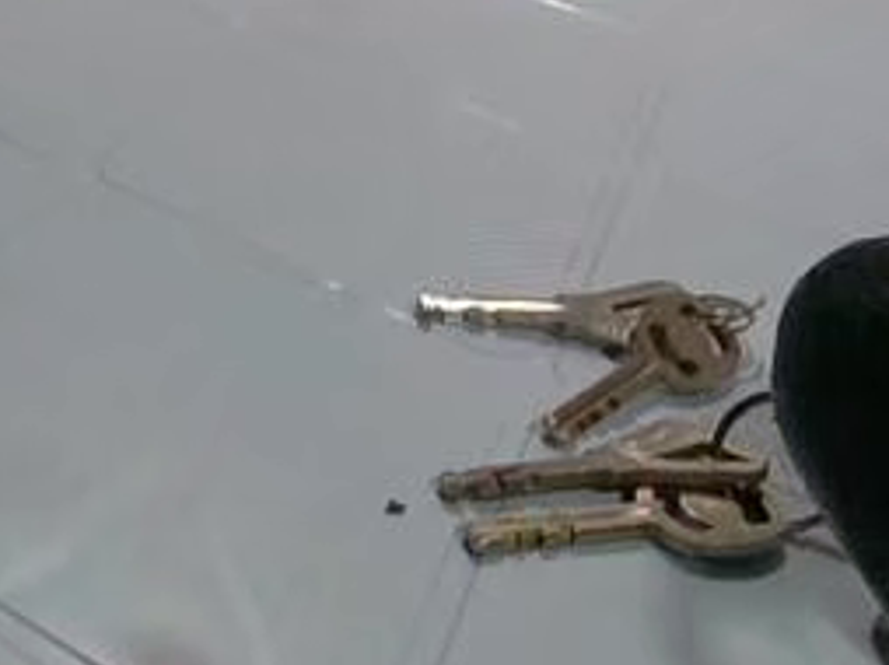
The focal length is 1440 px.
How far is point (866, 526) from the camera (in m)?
0.092
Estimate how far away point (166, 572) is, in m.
0.207
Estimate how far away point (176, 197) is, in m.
0.316
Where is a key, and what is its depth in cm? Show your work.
Pixel: (701, 523)
Edges: (467, 523), (785, 523)
Span in pixels = 785 - 467 = 318 px
Physical span ≈ 5.2 cm
Distance from the camera = focal length × physical span / span in pixels = 1440 × 5.2 / 318 = 23.5 cm
